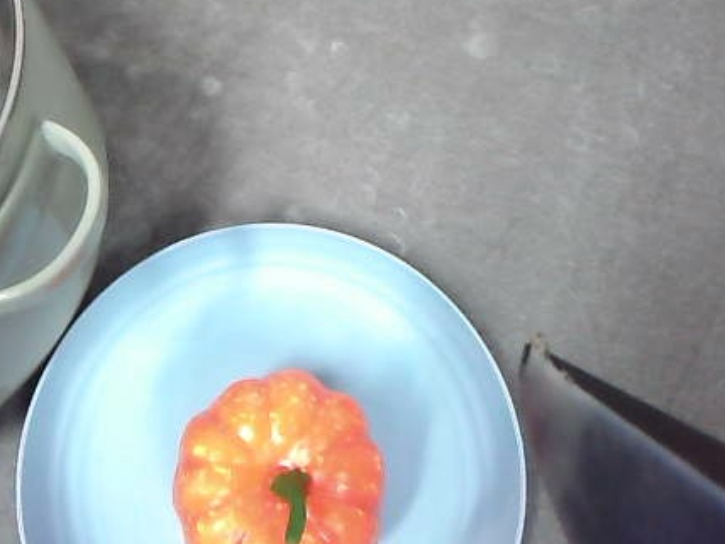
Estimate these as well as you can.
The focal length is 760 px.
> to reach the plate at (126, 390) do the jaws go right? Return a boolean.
false
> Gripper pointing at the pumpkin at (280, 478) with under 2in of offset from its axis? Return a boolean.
false
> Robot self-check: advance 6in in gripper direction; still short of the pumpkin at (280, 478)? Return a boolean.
false
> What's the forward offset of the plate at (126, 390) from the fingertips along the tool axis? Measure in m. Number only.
0.175
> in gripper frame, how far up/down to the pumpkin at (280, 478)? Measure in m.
down 0.110
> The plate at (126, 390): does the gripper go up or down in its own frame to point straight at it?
down
